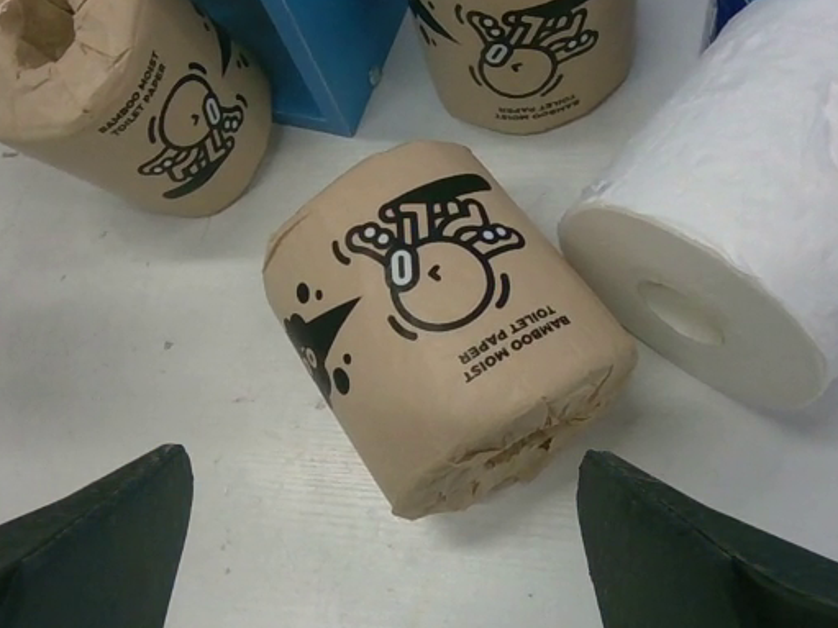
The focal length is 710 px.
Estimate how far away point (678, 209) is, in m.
0.218
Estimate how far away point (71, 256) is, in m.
0.408
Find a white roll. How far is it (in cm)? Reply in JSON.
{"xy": [761, 223], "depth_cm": 20.9}
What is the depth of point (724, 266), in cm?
21.2
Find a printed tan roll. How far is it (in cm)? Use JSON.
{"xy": [466, 351], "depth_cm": 22.9}
